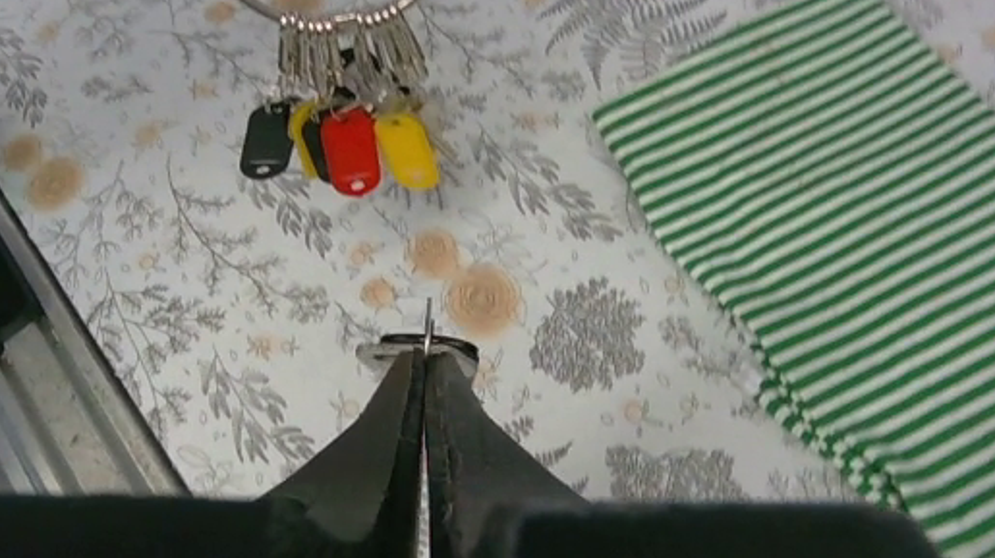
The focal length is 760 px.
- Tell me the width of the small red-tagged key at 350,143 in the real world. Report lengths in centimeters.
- The small red-tagged key at 350,143 measures 2.2 cm across.
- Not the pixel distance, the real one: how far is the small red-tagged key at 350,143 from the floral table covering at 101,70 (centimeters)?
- Going straight from the small red-tagged key at 350,143 to the floral table covering at 101,70 covers 29.6 cm.
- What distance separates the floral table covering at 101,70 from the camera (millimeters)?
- The z-distance from the camera to the floral table covering at 101,70 is 522 mm.
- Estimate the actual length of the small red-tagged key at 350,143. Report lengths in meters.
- The estimate for the length of the small red-tagged key at 350,143 is 0.038 m.
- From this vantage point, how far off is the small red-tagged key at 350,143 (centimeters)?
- The estimated depth of the small red-tagged key at 350,143 from the camera is 31.6 cm.
